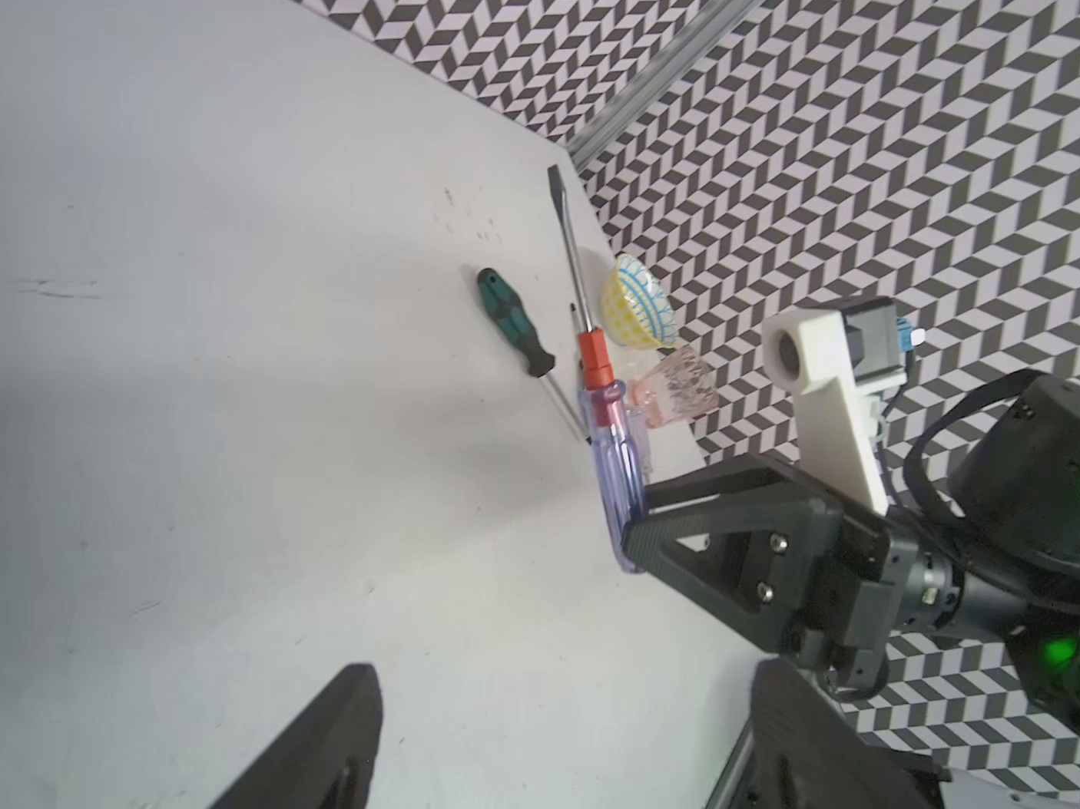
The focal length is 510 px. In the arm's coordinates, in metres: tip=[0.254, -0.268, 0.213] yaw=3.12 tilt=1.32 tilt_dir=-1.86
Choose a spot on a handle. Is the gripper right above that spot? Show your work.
Handle: pixel (500, 298)
Where the gripper would land: (167, 774)
Error right in the image ≈ 0.116 m
Error up in the image ≈ 0.326 m
Image right, in the arm's axes = (cos(yaw), sin(yaw)) = (cos(3.12), sin(3.12)) = (-1.000, 0.022)
Image up, in the arm's axes = (-sin(yaw), cos(yaw)) = (-0.022, -1.000)
Move = error right * image right + error up * image up = 0.116 * (-1.000, 0.022) + 0.326 * (-0.022, -1.000) = (-0.123, -0.323) m
New position = tip + move = (0.254, -0.268) + (-0.123, -0.323) = (0.131, -0.591) m
Length of the move = sqrt((-0.123)^2 + (-0.323)^2) = 0.346 m
Lined up (within 0.02 m)? 0.346 >= 0.02, so no
